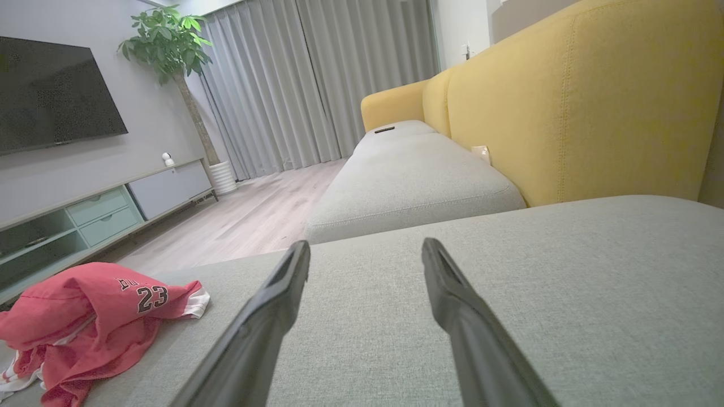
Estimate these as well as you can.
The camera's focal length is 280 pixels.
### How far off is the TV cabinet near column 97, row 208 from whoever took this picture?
Roughly 185.1 cm.

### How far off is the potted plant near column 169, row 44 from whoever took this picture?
Roughly 274.4 cm.

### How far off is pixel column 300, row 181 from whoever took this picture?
Roughly 308.7 cm.

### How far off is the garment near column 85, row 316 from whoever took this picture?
Roughly 28.8 cm.

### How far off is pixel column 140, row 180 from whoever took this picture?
Roughly 218.4 cm.

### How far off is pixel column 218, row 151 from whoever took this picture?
Roughly 375.8 cm.

